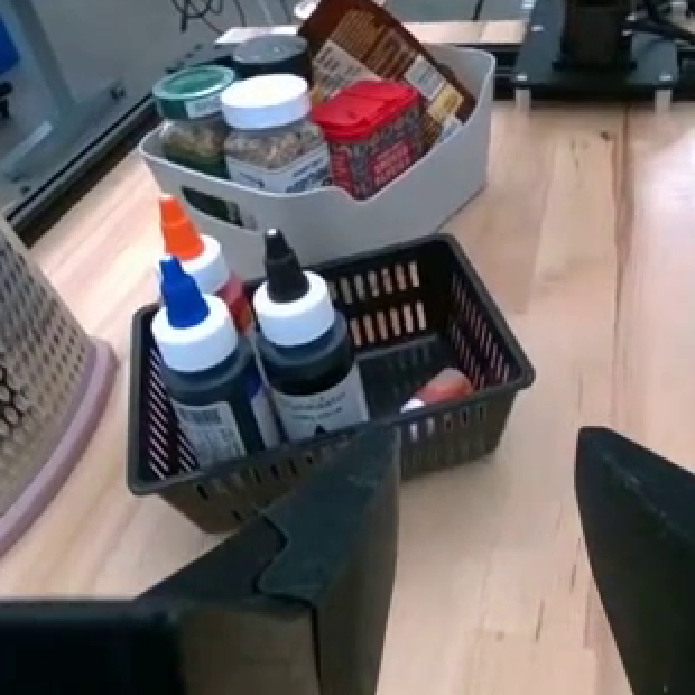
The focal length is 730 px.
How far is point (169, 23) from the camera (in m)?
3.411
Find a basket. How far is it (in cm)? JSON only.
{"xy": [411, 297], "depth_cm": 36.6}
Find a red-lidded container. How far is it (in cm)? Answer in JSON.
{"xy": [366, 117], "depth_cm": 39.9}
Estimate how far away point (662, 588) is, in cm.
7.6
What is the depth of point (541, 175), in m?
0.500
